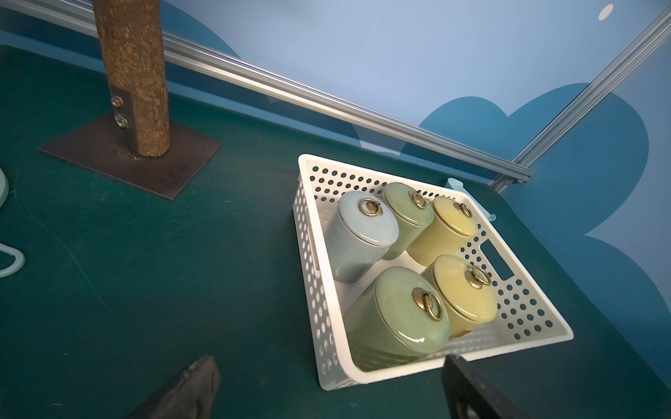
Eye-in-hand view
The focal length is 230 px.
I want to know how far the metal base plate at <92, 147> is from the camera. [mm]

279 mm

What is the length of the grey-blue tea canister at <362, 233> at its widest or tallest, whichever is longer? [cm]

10.5 cm

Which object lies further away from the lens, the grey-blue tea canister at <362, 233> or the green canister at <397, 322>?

the grey-blue tea canister

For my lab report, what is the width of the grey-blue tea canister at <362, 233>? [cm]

6.9 cm

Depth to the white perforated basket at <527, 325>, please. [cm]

33.1 cm

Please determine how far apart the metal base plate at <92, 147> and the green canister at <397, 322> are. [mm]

385 mm

